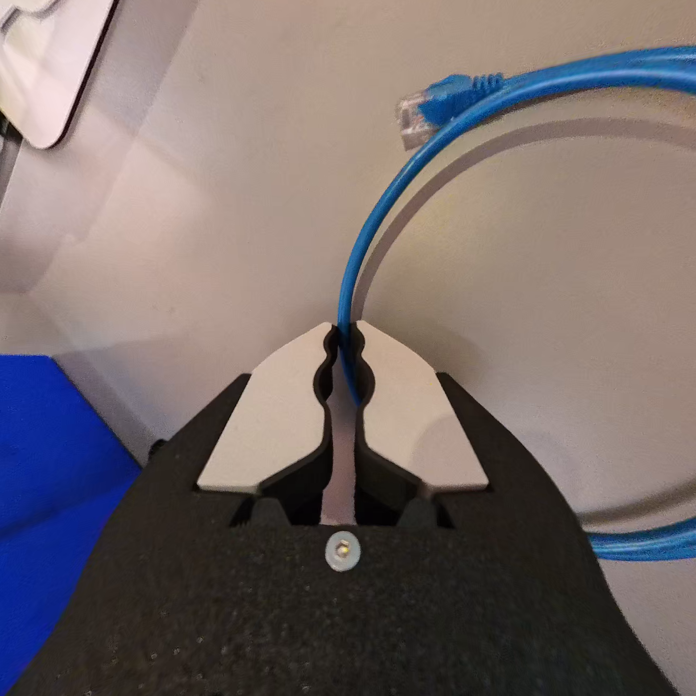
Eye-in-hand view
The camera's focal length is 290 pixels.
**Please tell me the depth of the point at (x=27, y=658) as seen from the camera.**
10.9 centimeters

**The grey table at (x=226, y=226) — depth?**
16.9 centimeters

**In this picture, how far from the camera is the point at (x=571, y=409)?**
11.6 centimeters

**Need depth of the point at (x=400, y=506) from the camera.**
7.0 centimeters

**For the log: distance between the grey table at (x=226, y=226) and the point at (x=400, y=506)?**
16.9 centimeters

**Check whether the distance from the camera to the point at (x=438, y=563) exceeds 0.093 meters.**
no

